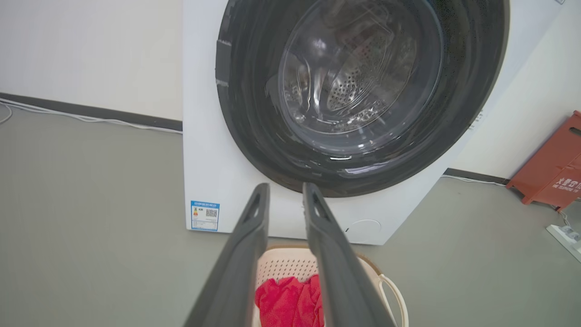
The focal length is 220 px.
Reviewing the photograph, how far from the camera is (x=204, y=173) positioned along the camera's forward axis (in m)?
0.49

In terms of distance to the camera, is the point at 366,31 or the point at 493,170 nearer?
the point at 366,31

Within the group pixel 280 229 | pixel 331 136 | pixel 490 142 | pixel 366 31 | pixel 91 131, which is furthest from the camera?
pixel 490 142

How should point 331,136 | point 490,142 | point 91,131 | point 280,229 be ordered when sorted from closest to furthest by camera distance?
point 331,136 → point 280,229 → point 91,131 → point 490,142

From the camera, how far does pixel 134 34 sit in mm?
874

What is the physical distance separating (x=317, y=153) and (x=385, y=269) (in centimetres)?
45.9

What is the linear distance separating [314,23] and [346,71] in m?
0.11

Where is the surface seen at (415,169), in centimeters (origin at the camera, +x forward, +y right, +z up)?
(51.4, 29.4, 1.0)

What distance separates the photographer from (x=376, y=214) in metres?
0.62

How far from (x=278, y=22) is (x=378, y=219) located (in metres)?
0.54

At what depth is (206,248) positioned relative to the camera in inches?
23.09

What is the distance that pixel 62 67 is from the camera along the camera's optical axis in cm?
92.9

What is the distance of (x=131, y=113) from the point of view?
107.3cm

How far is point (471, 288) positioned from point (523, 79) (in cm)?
106.3

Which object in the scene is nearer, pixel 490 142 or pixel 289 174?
pixel 289 174

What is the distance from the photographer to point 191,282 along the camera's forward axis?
0.51 metres

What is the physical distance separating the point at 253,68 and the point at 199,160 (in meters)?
0.22

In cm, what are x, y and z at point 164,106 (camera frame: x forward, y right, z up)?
(106.6, -60.3, 32.3)

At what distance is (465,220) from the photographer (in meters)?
1.01

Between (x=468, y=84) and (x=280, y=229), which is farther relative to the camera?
(x=280, y=229)

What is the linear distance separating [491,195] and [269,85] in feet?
5.30

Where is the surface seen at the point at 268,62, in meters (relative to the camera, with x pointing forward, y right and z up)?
(0.367, -0.035, 0.185)

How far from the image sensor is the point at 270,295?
1.645ft
